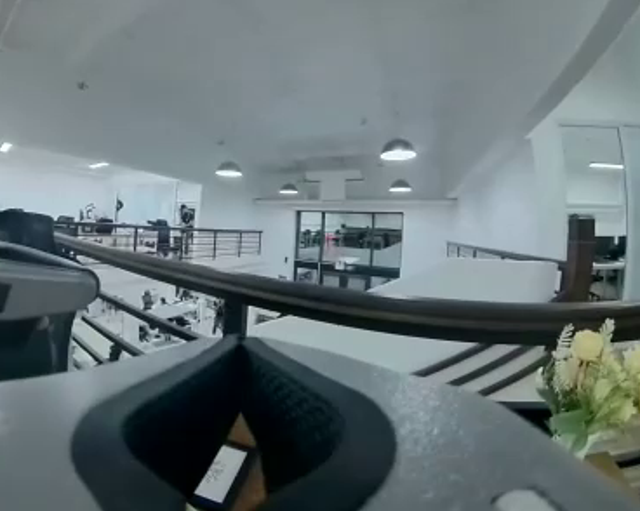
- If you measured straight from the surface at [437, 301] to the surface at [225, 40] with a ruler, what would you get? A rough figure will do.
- 338 cm.
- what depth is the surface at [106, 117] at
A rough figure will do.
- 281 cm.
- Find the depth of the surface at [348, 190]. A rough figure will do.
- 631 cm.
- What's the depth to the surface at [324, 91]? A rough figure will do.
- 348 cm.
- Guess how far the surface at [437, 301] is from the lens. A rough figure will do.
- 55 cm.
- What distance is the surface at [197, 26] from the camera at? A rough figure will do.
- 202 cm.
